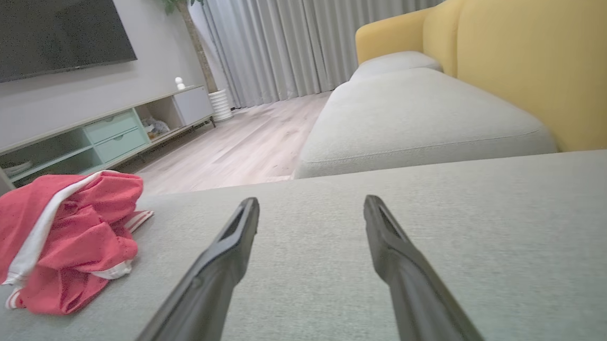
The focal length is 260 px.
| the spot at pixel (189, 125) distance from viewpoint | 2.72 metres. |
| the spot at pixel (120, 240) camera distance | 0.30 metres. |
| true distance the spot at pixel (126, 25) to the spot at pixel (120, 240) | 3.06 metres. |
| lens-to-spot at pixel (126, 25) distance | 2.53 metres. |
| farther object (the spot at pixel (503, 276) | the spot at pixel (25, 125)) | The spot at pixel (25, 125). |
